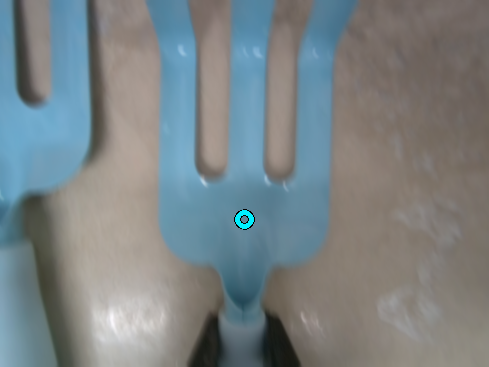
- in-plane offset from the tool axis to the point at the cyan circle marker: Left 0 millimetres, up 40 millimetres
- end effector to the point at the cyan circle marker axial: 18 millimetres
